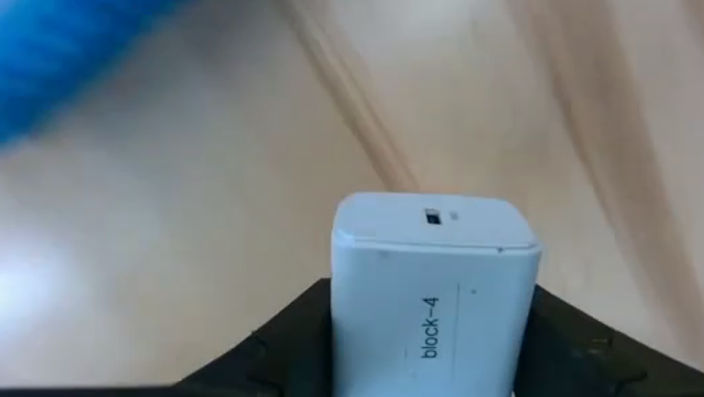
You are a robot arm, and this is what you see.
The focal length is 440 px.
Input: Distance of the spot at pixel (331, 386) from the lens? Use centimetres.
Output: 8.6 centimetres
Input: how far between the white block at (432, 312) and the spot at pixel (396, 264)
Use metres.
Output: 0.011 metres
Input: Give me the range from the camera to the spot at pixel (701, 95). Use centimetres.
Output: 12.0 centimetres
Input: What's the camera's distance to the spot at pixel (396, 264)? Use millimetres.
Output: 75 millimetres
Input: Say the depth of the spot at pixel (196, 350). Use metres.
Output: 0.157 metres
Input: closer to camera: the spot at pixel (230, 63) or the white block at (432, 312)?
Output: The white block at (432, 312)
